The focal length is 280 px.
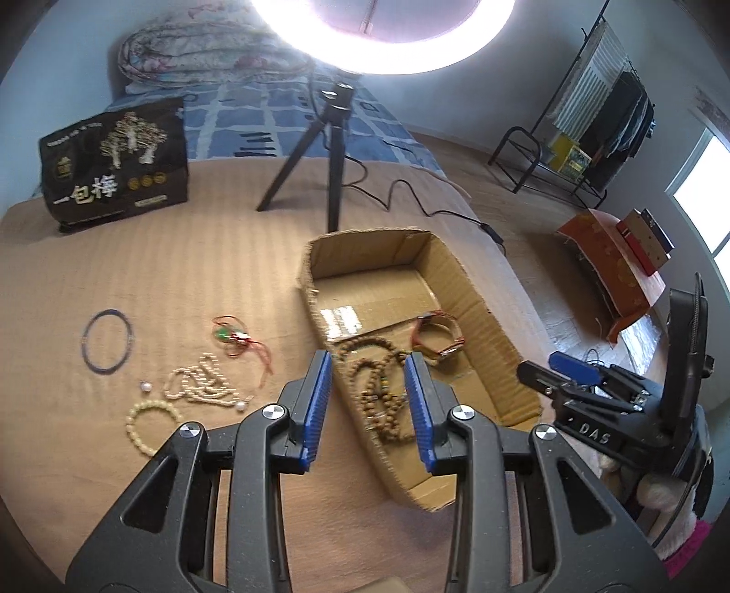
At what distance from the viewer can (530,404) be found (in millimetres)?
240

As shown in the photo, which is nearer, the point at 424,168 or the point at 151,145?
the point at 151,145

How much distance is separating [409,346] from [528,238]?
1.278 meters

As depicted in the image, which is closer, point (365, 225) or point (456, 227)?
point (365, 225)

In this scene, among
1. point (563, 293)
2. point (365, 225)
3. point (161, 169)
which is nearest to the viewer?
point (161, 169)

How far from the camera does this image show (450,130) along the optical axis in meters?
1.666

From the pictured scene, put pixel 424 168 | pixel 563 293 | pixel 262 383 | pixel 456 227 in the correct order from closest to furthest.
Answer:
pixel 262 383, pixel 456 227, pixel 424 168, pixel 563 293

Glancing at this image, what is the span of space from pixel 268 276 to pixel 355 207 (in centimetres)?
18.5

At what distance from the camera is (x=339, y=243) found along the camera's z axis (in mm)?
287

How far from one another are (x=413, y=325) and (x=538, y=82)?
7.302 ft

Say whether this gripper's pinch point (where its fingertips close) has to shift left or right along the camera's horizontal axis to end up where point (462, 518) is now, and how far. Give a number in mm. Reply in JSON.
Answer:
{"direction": "right", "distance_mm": 22}

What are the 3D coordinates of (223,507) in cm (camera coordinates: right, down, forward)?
(-11.7, 18.0, 15.5)

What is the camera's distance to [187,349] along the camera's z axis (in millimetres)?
225

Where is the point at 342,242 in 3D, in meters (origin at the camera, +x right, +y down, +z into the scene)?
(-0.025, -0.047, 0.289)

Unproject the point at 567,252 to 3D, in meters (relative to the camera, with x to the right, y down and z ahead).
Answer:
(1.210, -0.212, 1.366)

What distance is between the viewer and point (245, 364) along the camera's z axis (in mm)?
239

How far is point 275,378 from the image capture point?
0.241m

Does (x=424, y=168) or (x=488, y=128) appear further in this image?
(x=488, y=128)

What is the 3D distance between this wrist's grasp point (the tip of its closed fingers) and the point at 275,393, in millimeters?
144

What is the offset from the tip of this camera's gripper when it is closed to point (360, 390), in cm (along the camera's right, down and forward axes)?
(-0.6, 6.2, 12.1)

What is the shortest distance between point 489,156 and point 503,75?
0.675 meters

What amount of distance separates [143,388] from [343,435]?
0.635 feet

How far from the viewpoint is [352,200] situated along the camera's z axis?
1.406ft

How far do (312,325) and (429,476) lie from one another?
0.192m

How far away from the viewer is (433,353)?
0.283 m

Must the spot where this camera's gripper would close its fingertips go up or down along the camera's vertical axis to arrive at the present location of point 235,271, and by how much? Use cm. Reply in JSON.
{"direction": "up", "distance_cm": 5.4}

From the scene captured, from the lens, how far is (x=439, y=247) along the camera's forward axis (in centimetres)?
33.1
